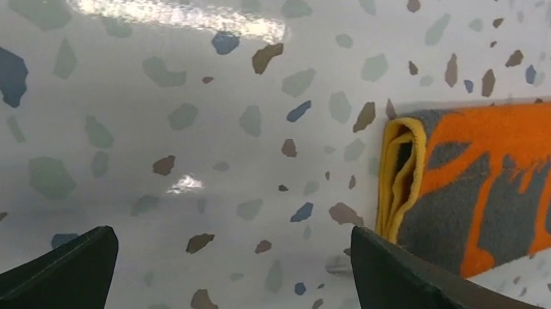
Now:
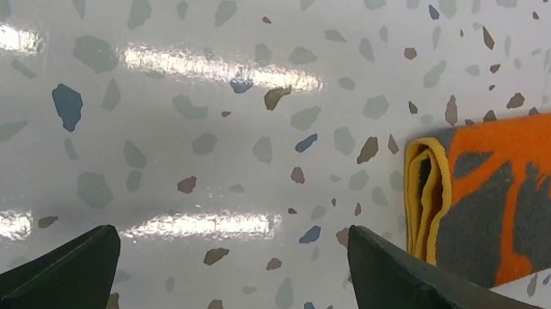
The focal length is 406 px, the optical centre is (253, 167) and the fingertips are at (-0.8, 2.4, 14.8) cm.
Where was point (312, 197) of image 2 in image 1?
[305, 172]
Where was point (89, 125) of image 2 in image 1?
[39, 99]
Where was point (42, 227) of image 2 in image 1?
out of view
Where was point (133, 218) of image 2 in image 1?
[102, 208]
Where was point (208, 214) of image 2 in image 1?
[189, 197]
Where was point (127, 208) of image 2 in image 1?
[93, 197]
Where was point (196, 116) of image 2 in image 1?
[172, 84]
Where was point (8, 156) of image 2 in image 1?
out of view
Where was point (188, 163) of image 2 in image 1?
[164, 140]
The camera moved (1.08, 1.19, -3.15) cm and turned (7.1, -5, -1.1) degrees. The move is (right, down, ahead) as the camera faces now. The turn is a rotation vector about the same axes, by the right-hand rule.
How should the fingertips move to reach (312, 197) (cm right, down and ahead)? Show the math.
Same point in image 1: (305, 172)
Lens distortion: small
Corrected for the turn = (305, 172) rotated by (-7.1, 5, 1.1) degrees = (342, 225)
Disparity in x = 342 - 312 = 30 px
Pixels from centre = 342 - 253 = 89 px
Depth = (focal length * move right - pixels from centre * move ahead) / disparity = (406 * 1.08 - 89 * (-3.15)) / 30 = (438.48 - (-280.35)) / 30 = 718.83 / 30 = 24.0 cm
Right of the camera = (x - centre x) * depth / focal length = (312 - 253) * 24.0 / 406 = 3.5 cm
Down from the camera = (y - centre y) * depth / focal length = (197 - 167) * 24.0 / 406 = 1.8 cm
From the fingertips = (right, down, depth) - fingertips = (3.5, 1.8, 24.0) - (-0.8, 2.4, 14.8) = (4.3, -0.6, 9.2) cm
Between the fingers? no
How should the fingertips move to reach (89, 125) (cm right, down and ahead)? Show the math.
Same point in image 1: (39, 99)
Lens distortion: small
Corrected for the turn = (39, 99) rotated by (-7.1, 5, 1.1) degrees = (86, 148)
Disparity in y = 148 - 125 = 23 px
Pixels from centre = 148 - 167 = -19 px
Depth = (focal length * move down - pixels from centre * move ahead) / disparity = (406 * 1.19 - (-19) * (-3.15)) / 23 = (483.14 - 59.85) / 23 = 423.29 / 23 = 18.4 cm
Right of the camera = (x - centre x) * depth / focal length = (89 - 253) * 18.4 / 406 = -7.4 cm
Down from the camera = (y - centre y) * depth / focal length = (125 - 167) * 18.4 / 406 = -1.9 cm
From the fingertips = (right, down, depth) - fingertips = (-7.4, -1.9, 18.4) - (-0.8, 2.4, 14.8) = (-6.6, -4.3, 3.6) cm
Between the fingers? no
